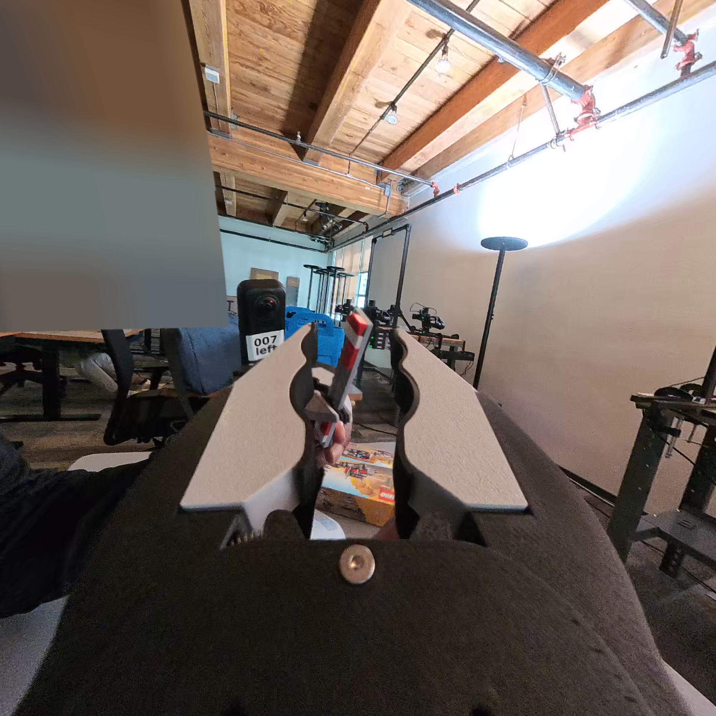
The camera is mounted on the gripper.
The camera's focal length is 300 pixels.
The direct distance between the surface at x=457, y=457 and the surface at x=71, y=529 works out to 472 millimetres.
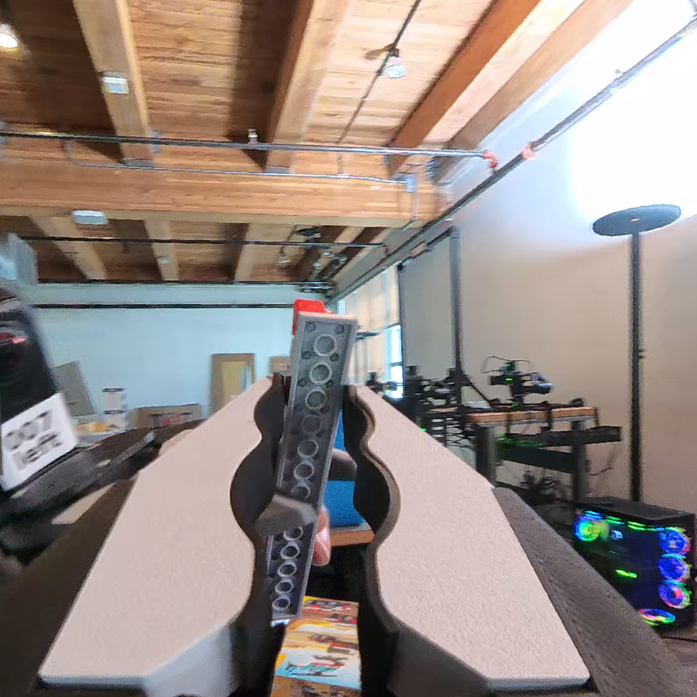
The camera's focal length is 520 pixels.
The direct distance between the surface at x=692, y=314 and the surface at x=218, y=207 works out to 3874 millimetres.
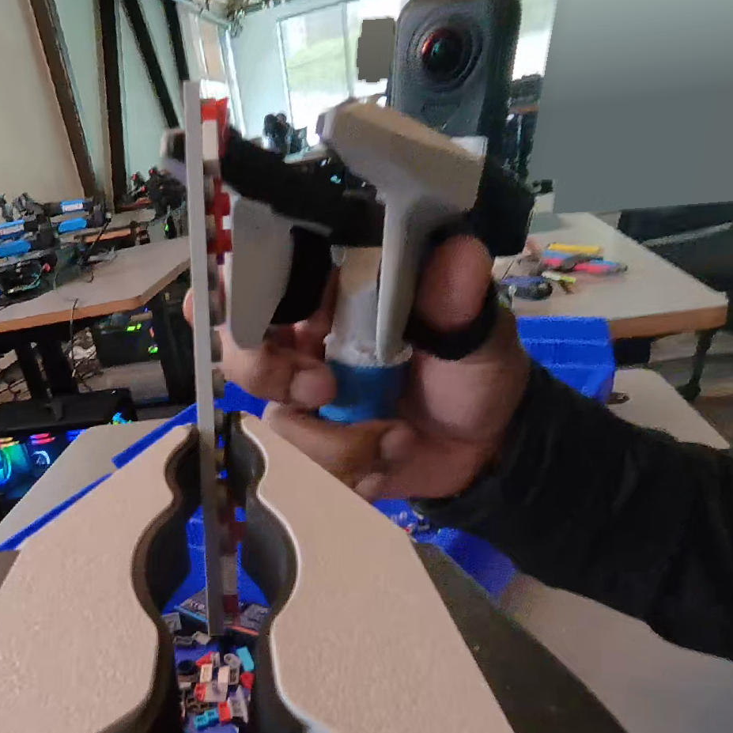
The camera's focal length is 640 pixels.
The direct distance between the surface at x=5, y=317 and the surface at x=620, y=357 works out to 1672 millimetres.
